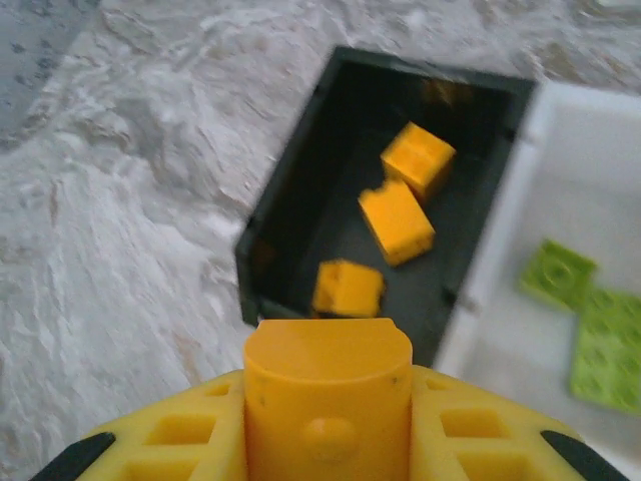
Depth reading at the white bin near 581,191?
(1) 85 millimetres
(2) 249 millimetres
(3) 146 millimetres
2
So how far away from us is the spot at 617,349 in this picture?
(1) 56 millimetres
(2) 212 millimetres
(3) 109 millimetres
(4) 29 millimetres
2
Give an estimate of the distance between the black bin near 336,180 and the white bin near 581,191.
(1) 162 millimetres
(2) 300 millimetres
1
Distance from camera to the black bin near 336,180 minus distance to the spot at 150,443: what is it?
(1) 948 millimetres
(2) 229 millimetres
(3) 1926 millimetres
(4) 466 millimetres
2
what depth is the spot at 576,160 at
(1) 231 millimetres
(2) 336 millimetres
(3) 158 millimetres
1
